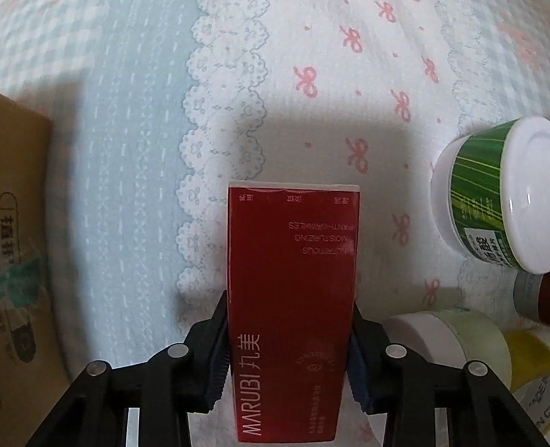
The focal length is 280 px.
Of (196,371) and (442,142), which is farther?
(442,142)

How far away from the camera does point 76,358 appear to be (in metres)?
0.108

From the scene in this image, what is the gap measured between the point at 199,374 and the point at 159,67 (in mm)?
127

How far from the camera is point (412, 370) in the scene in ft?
0.204

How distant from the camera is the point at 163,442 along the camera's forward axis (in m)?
0.043

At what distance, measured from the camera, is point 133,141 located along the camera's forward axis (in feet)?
0.363

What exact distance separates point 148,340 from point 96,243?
0.050 m

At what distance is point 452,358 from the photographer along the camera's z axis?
3.01 inches

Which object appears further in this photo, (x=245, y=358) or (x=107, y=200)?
(x=107, y=200)

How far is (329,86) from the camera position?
120mm

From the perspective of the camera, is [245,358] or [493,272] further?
[493,272]

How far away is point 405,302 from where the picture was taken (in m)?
0.125

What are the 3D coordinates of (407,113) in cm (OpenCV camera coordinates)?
(6.7, -5.7, 12.5)

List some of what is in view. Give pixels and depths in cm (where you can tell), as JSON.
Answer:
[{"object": "green-labelled tub", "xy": [503, 197], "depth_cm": 8.1}, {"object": "yellow tape roll", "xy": [539, 387]}, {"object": "pale jar", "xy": [457, 336]}]

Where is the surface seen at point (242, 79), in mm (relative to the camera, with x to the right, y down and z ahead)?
(-15, -65, 115)

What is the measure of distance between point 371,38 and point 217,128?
0.095 meters

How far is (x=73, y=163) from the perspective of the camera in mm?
107

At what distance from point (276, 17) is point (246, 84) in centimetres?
4.3
